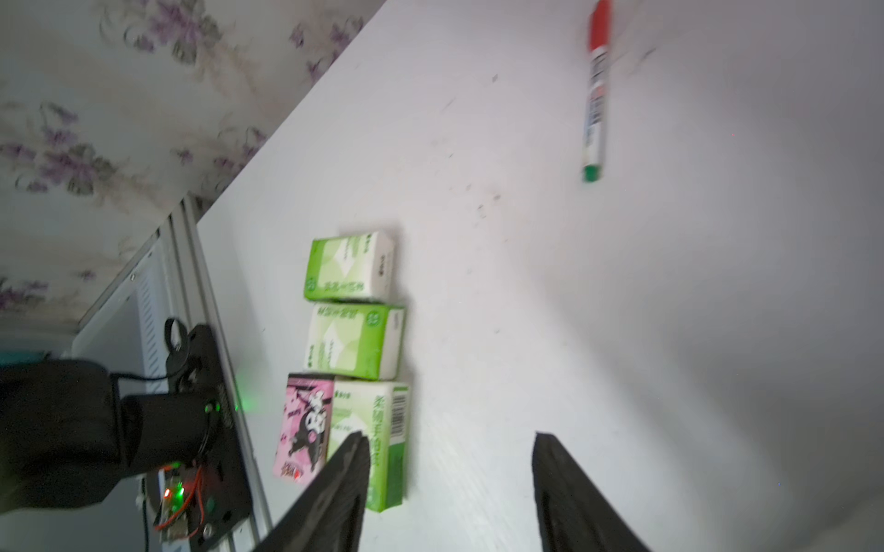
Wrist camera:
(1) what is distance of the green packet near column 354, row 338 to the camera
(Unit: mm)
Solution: ~234 millimetres
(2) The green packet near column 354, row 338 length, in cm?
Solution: ~7.7 centimetres
